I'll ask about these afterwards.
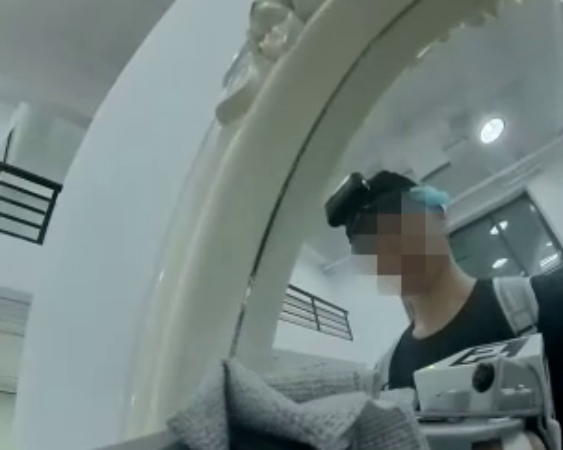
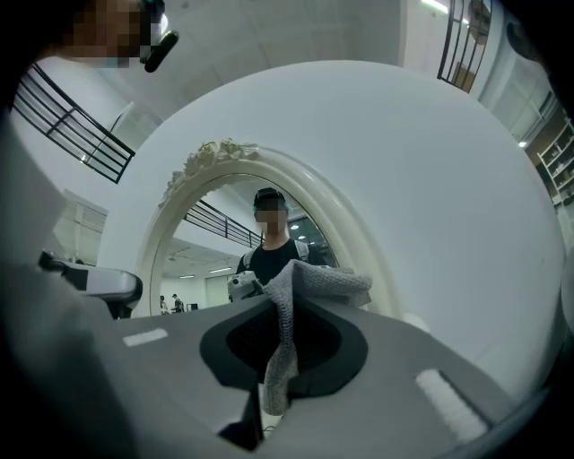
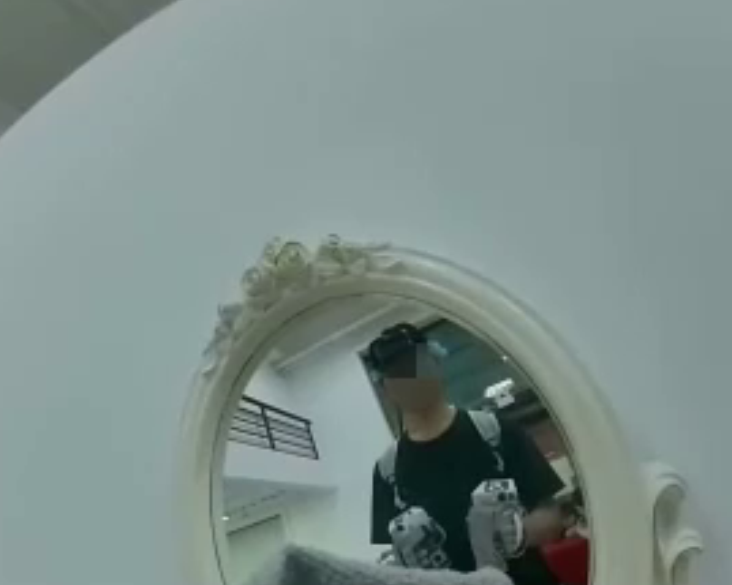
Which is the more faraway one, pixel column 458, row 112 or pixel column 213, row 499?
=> That would be pixel column 458, row 112.
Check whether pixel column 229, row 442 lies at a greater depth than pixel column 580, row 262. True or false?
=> true
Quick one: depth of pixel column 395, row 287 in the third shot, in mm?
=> It's roughly 511 millimetres from the lens.
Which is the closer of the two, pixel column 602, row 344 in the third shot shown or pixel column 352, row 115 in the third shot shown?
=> Pixel column 602, row 344 in the third shot shown sits closer.
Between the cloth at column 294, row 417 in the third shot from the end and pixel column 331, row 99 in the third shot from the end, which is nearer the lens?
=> The cloth at column 294, row 417 in the third shot from the end is closest.
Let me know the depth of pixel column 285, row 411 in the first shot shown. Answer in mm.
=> Estimated at 79 millimetres.
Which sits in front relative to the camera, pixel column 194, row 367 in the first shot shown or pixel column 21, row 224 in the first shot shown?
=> The closer one is pixel column 194, row 367 in the first shot shown.
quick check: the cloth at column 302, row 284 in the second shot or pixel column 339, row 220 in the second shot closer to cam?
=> The cloth at column 302, row 284 in the second shot is nearer.
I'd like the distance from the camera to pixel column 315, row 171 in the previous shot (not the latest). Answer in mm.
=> Approximately 180 millimetres.
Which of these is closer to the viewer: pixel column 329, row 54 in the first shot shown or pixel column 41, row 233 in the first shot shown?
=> Pixel column 329, row 54 in the first shot shown, I think.
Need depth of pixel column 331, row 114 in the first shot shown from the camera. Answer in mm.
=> The camera is 151 millimetres from pixel column 331, row 114 in the first shot shown.
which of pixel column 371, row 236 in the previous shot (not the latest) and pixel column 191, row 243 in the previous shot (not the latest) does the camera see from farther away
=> The more distant is pixel column 191, row 243 in the previous shot (not the latest).
